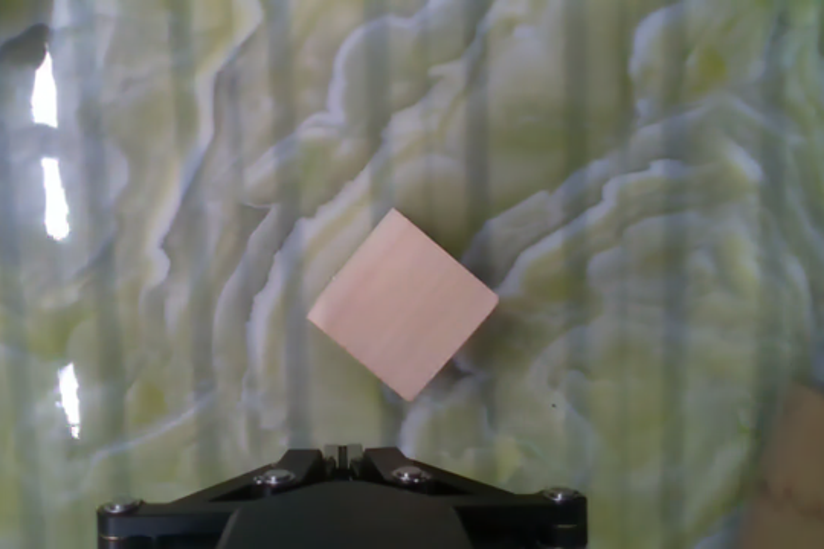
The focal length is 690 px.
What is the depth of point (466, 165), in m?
0.28
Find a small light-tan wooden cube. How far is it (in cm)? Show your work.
Location: (402, 305)
Edges: (357, 359), (447, 253)
Size in the image = sqrt((447 - 357)^2 + (359 - 253)^2) = 139 px
True size: about 5.0 cm
Distance from the camera = focal length * true size / size in the image = 690 * 5.0 / 139 = 24.8 cm
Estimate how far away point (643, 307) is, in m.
0.29
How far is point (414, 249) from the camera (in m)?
0.24
